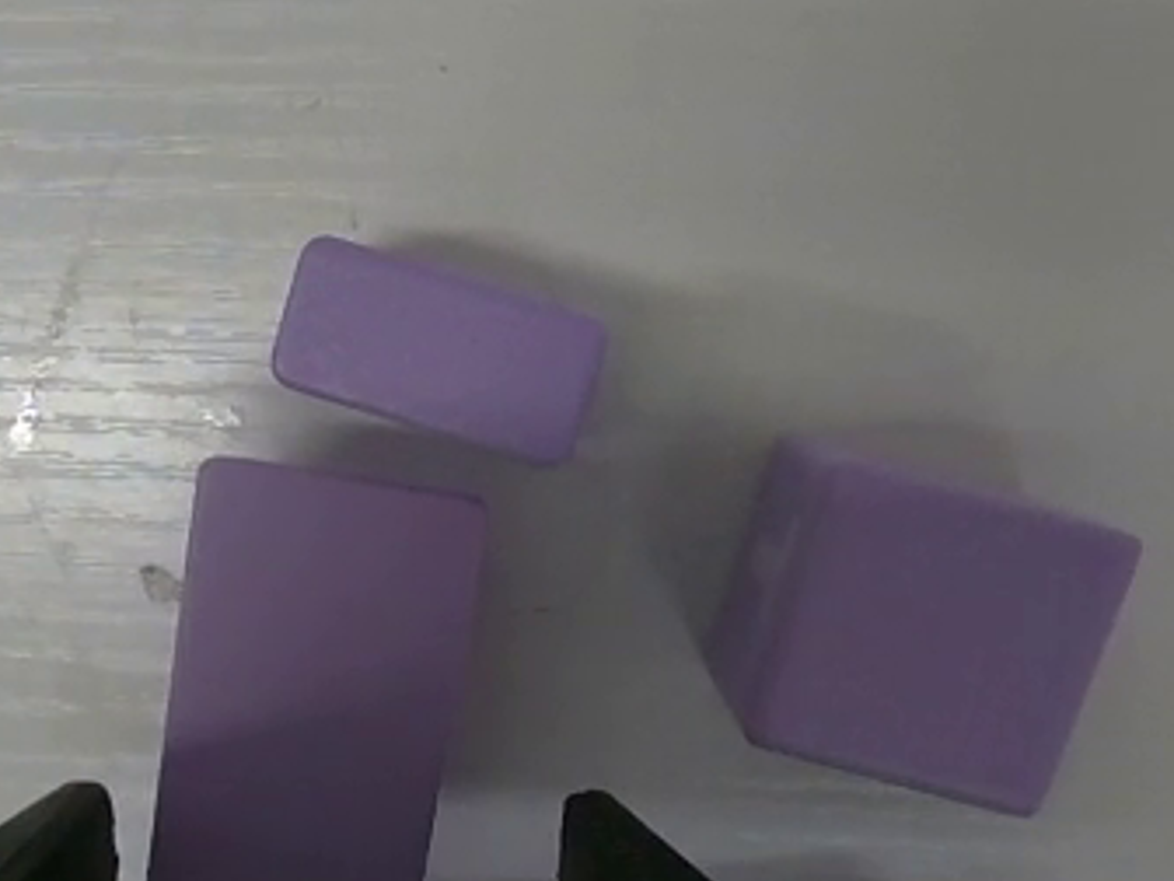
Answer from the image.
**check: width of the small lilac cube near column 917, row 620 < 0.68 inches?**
no

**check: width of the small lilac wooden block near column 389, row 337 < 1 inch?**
yes

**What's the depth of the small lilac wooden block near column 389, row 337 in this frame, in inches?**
Looks like 5.0 inches.

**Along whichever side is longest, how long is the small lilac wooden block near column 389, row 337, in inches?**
That's around 1.2 inches.

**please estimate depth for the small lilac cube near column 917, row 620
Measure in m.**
I'd say 0.129 meters.

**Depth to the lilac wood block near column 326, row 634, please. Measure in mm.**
125 millimeters.

